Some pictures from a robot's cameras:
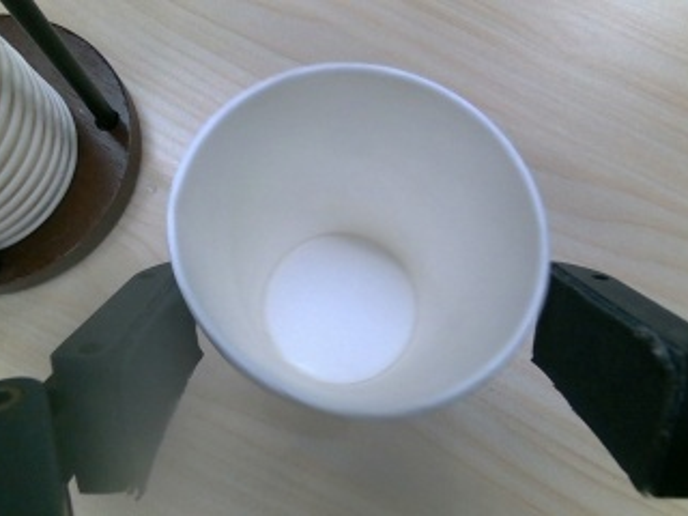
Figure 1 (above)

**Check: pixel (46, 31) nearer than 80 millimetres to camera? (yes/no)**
no

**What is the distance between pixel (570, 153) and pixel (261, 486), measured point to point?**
169 millimetres

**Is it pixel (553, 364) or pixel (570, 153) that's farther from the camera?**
pixel (570, 153)

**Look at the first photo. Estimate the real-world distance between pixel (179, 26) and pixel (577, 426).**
214 millimetres

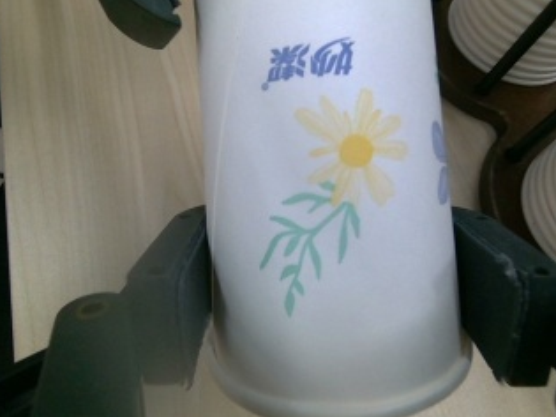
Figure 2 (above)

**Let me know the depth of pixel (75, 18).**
212 millimetres

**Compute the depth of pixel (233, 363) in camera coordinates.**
67 millimetres

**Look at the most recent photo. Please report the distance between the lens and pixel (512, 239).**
70 millimetres

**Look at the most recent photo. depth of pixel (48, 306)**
161 millimetres

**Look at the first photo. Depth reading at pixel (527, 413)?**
165 millimetres

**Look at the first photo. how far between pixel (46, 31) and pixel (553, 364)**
147 millimetres

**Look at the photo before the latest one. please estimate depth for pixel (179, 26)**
186 millimetres

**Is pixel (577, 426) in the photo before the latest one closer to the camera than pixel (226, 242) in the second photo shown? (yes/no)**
no

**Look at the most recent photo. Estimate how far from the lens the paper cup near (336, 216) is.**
58 millimetres

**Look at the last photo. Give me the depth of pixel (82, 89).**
197 millimetres

